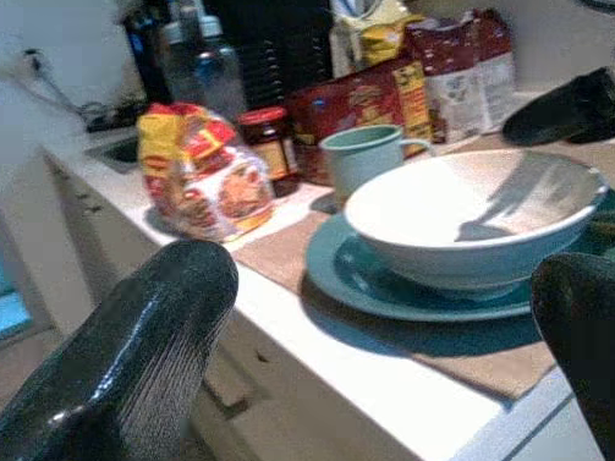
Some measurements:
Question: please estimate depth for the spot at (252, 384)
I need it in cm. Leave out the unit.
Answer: 46.5

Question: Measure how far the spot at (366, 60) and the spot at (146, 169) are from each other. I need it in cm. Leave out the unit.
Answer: 37.1

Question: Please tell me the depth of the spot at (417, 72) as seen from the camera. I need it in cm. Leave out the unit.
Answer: 64.8

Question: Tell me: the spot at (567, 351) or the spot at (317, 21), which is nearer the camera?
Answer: spot at (567, 351)

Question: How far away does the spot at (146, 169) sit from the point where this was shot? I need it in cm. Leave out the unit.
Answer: 58.8

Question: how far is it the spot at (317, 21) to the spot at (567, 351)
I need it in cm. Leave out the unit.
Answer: 79.3

